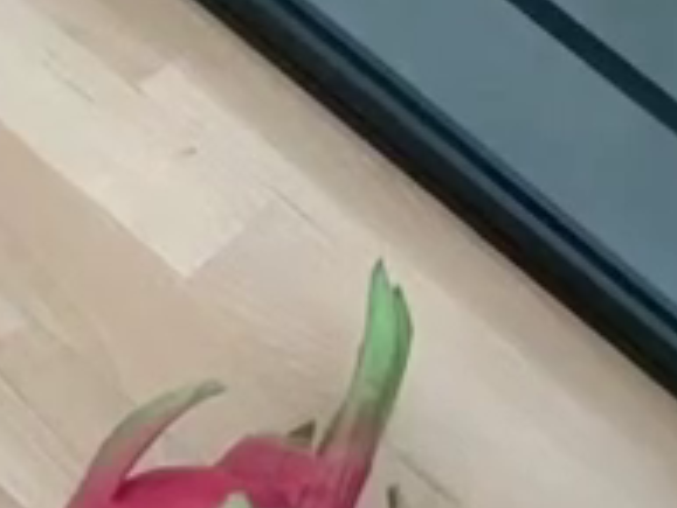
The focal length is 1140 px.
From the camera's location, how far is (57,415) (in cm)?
33.3

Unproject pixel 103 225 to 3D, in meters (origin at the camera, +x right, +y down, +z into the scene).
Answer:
(-0.075, -0.008, 0.378)

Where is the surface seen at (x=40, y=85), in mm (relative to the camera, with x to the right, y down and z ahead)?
(-101, -57, 405)

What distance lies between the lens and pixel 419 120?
43.4 centimetres

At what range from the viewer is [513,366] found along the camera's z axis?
15.33 inches

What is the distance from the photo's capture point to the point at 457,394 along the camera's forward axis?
0.376m

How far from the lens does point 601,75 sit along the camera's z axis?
181.5 centimetres

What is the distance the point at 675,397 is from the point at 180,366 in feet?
0.588

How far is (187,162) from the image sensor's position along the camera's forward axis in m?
0.403

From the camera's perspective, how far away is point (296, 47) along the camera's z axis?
43.7 centimetres

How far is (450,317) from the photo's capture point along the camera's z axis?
39.4 centimetres

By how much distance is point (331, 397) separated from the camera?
1.188 ft

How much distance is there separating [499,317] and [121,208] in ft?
0.442

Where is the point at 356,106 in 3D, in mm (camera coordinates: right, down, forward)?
(8, -54, 433)

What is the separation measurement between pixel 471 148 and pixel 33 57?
162mm
